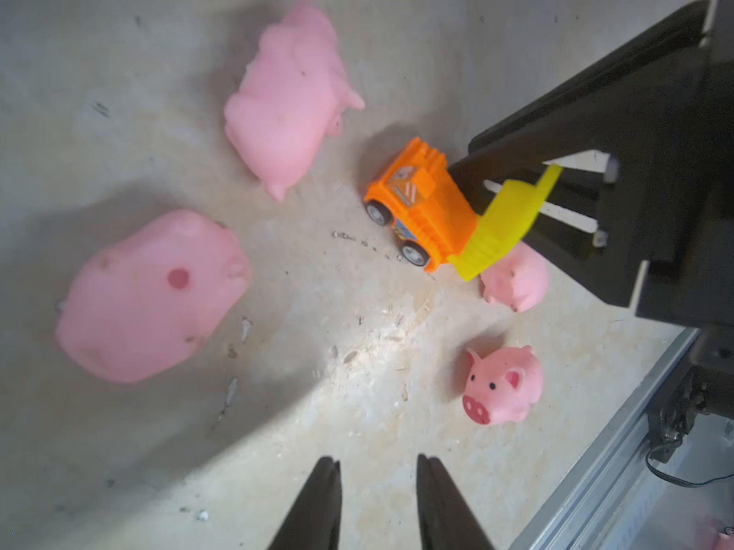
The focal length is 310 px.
1. Find the depth of the point at <351, 298>. No need to be exact. Reply in plain English.
In this image, the depth of the point at <351, 298> is roughly 13 centimeters.
2. How far is the point at <581, 31> from me, looking through this camera? No need to be exact. Reply in plain English.
Relative to the camera, the point at <581, 31> sits at a depth of 18 centimeters.
3. Find how much deeper the point at <677, 463> is than the point at <486, 284> in this image. No need to be exact. Reply in plain English.
Compared with the point at <486, 284>, the point at <677, 463> is farther from the lens by 17 centimeters.
